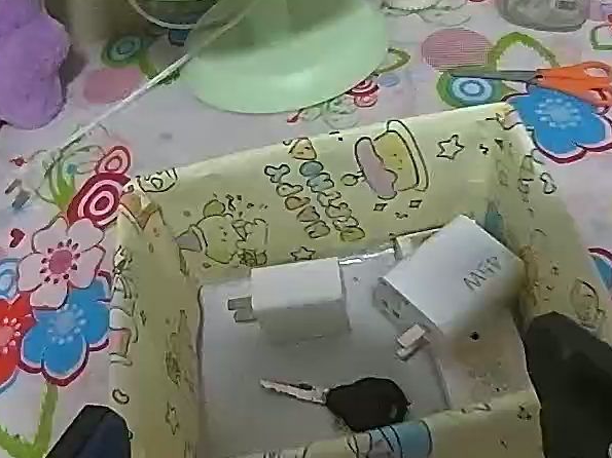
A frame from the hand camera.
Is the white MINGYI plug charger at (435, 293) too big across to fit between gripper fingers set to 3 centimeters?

yes

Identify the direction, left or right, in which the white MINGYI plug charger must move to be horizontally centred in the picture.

left

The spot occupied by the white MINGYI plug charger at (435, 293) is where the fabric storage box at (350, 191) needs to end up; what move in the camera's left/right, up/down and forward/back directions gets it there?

4.0 centimeters to the right; 4.9 centimeters down; 3.3 centimeters back

